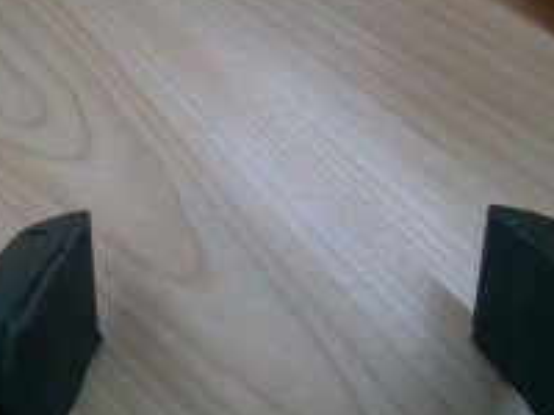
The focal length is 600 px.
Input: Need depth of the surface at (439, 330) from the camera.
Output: About 107 millimetres.
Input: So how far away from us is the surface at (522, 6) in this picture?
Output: About 150 millimetres.
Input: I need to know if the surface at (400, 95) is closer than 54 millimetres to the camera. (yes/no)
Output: No.
